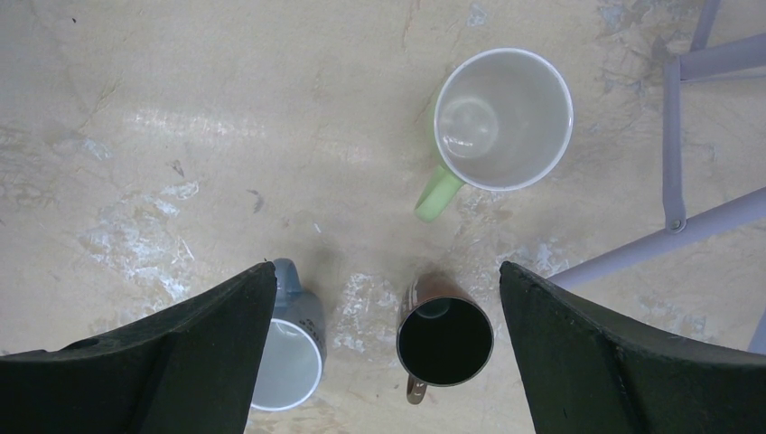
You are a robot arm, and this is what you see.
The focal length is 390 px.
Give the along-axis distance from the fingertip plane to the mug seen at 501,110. 19.4cm
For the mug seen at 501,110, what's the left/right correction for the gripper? Right 9.1cm
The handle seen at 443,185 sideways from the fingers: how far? Right 3.5cm
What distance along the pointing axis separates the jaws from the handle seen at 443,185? 10.3cm
